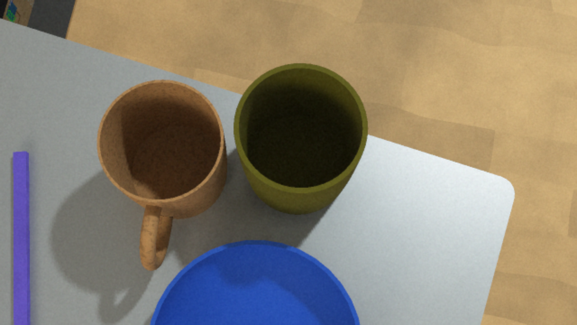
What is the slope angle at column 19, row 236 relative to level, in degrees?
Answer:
0
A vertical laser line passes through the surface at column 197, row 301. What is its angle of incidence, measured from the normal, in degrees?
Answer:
41
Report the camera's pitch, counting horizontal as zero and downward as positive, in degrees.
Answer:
77
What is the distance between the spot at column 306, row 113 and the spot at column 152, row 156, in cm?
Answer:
12
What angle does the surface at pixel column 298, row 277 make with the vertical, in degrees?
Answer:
44
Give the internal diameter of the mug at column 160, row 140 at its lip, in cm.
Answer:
7
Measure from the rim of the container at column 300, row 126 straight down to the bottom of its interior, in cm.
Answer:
10
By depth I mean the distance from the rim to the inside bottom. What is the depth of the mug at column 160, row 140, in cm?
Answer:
9
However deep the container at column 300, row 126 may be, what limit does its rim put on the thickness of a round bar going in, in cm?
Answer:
8
